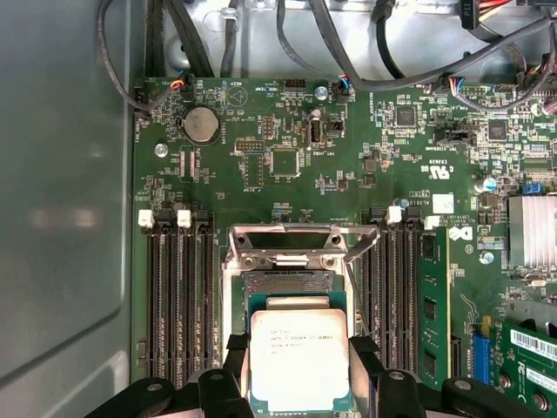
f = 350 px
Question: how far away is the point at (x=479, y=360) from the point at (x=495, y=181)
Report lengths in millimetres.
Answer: 107mm or so.

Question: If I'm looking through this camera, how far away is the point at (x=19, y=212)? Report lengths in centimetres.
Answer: It's 11.0cm away.

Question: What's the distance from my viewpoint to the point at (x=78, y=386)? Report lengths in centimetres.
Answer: 14.7cm.

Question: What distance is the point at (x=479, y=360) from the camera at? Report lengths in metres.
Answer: That's 0.199m.

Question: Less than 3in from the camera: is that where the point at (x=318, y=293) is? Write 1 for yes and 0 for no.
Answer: 0

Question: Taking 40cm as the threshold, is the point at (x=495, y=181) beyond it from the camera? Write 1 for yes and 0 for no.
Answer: 0

